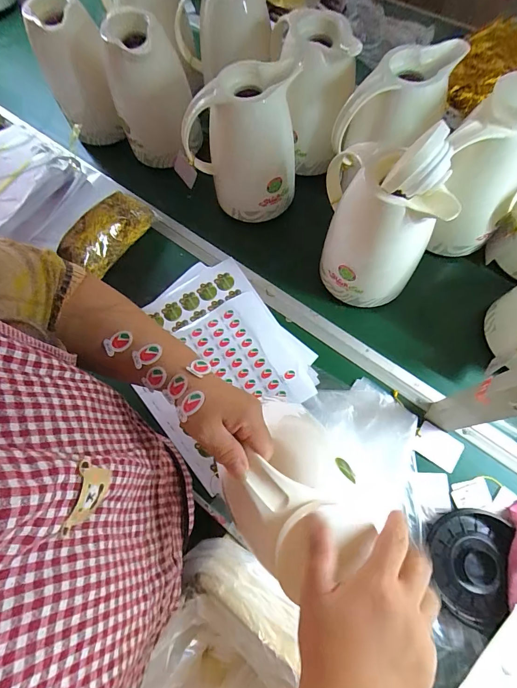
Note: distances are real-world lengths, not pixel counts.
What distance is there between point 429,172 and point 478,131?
15.7 centimetres

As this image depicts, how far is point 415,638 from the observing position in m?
0.235

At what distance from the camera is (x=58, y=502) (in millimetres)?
215

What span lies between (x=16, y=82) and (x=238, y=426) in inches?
37.70

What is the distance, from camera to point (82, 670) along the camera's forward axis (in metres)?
0.212

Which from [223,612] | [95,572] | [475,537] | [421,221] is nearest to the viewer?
[95,572]

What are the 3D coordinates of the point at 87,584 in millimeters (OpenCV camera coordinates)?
(-112, 158, 231)

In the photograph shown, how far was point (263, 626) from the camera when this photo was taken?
0.397m

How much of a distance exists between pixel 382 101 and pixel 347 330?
360 millimetres

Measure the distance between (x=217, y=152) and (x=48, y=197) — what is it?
336 millimetres

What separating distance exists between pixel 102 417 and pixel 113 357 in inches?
2.58

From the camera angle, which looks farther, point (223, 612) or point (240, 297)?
point (240, 297)

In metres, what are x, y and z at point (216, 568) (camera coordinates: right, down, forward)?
(-0.051, 0.272, 0.428)

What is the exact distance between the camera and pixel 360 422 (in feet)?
1.850

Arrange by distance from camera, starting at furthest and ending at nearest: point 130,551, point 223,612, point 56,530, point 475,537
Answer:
point 475,537 > point 223,612 > point 130,551 > point 56,530

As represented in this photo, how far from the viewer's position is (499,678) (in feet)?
1.400

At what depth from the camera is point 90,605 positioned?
0.749ft

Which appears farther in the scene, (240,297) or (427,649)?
(240,297)

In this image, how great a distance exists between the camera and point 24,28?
65.7cm

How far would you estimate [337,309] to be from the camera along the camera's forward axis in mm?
640

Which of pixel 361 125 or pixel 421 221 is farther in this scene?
pixel 361 125

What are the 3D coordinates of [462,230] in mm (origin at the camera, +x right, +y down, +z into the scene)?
(351, -195, 600)

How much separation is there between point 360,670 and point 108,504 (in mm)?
204
